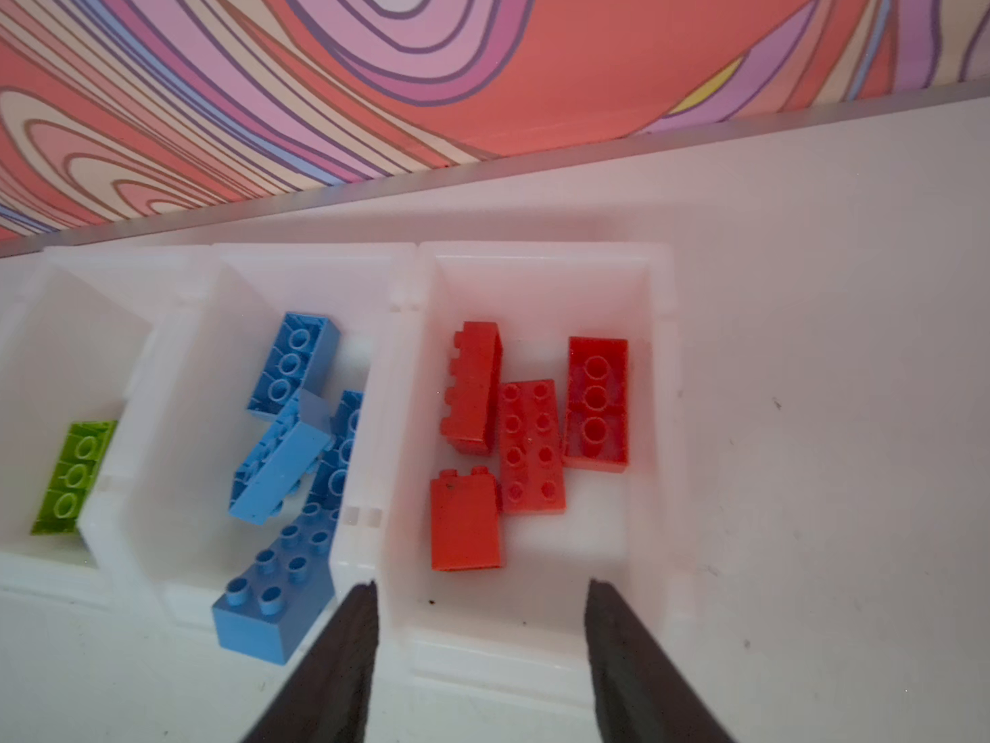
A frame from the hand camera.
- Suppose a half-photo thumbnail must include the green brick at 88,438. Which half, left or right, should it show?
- left
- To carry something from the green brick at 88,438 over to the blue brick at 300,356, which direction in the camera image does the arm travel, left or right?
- right
